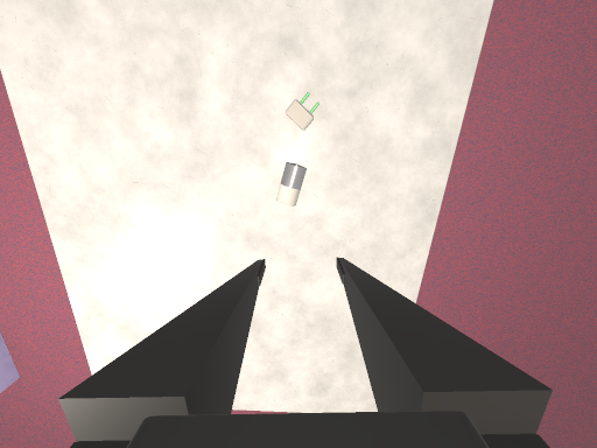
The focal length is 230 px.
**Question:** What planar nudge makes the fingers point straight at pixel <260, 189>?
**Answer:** 6.4 cm left / 0.9 cm up.

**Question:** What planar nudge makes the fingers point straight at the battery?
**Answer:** 1.3 cm left / 2.1 cm up.

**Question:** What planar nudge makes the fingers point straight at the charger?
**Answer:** 0.3 cm right / 12.0 cm up.

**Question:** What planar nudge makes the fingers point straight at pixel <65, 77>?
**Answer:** 33.5 cm left / 17.0 cm up.

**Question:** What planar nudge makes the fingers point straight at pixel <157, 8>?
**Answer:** 18.7 cm left / 24.9 cm up.

